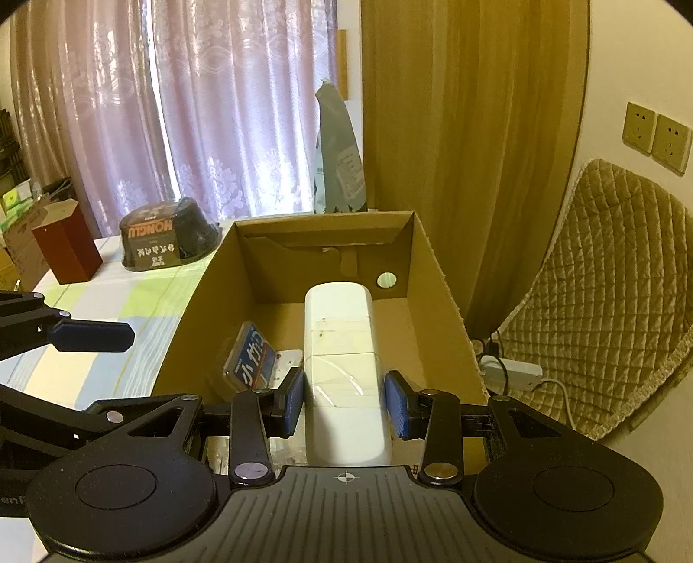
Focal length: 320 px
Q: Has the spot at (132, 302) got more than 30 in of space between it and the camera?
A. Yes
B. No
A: B
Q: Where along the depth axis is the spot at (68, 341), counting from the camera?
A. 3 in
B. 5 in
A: B
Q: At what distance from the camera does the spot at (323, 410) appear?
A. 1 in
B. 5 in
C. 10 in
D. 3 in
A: B
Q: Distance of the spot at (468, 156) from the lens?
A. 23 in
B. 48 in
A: A
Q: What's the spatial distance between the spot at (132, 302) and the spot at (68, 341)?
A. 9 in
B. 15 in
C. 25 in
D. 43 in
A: B
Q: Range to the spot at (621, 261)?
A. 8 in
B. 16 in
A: B
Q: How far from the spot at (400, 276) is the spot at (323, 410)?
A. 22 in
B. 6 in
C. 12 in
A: C
